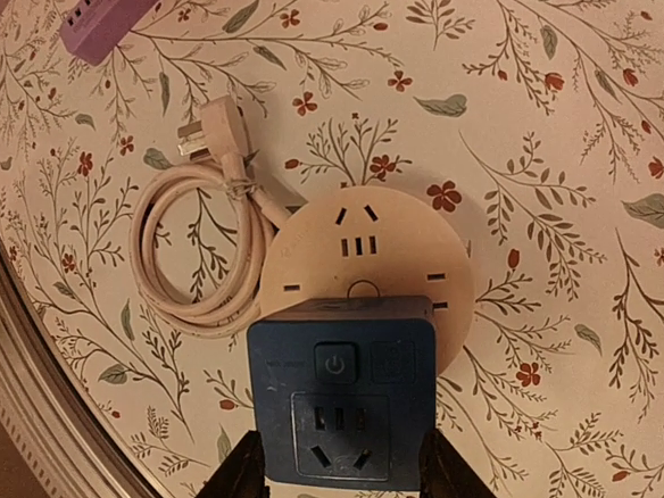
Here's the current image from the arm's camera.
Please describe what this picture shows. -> A gripper is at a dark blue block with sockets and a power button, above a round pinkish power strip with a coiled cord on a floral-patterned surface.
Is the camera more than 30 centimetres away from pixel (466, 110)? -> No
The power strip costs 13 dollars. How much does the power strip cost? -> The power strip costs 13 dollars.
What depth does the camera see the round pink socket hub seen at (364, 243) at (cm)? -> 17.3 centimetres
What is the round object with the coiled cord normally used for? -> It is used to plug in and power several electrical devices from one wall outlet.
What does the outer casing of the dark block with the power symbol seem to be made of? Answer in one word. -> Plastic
dist the blue cube plug adapter seen at (341, 398) to pixel (264, 225) (cm)? -> 11.7 centimetres
